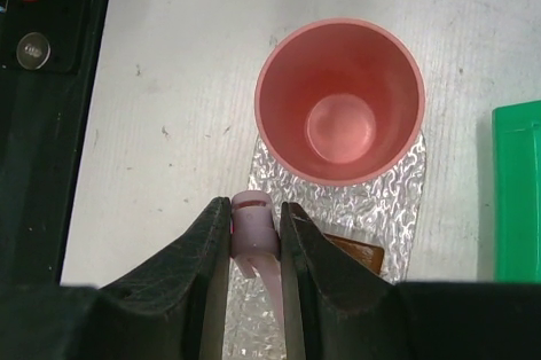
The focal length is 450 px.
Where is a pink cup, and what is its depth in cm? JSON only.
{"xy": [340, 86], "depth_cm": 30.0}
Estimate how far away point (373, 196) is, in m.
0.307
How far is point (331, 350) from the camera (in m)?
0.062
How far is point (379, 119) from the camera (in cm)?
29.8
